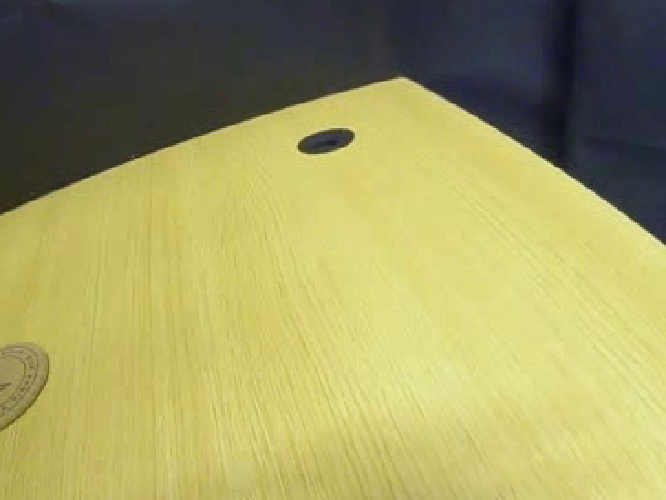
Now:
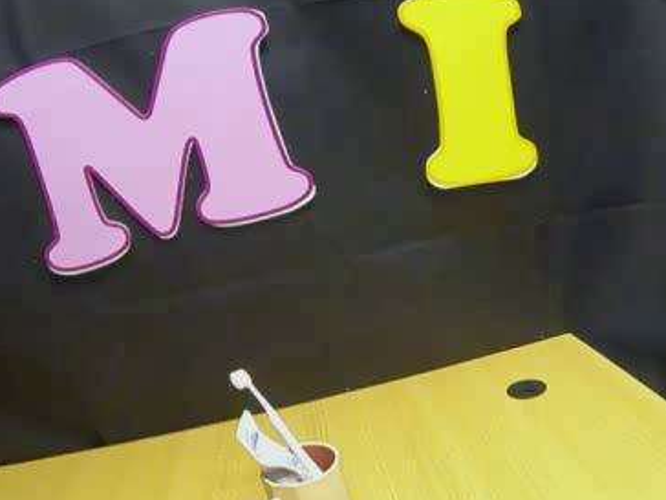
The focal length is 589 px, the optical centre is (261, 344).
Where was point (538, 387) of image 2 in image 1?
[344, 137]
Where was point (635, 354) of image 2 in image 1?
[494, 99]
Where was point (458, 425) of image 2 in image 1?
[219, 201]
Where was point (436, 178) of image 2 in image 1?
out of view
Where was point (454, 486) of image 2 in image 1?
[178, 294]
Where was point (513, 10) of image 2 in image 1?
out of view
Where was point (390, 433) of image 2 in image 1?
[134, 223]
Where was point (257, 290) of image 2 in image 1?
out of view
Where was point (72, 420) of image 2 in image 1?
out of view
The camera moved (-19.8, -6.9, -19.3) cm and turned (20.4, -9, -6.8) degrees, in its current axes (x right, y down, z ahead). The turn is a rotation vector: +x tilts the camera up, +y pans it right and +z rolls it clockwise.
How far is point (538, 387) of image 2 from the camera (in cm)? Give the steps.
Match in image 1: (344, 137)
Lens distortion: too large to triangulate
Estimated depth: about 70.6 cm
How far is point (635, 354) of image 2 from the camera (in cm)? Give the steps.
Match in image 1: (494, 99)
Lens distortion: too large to triangulate
Estimated depth: about 78.3 cm
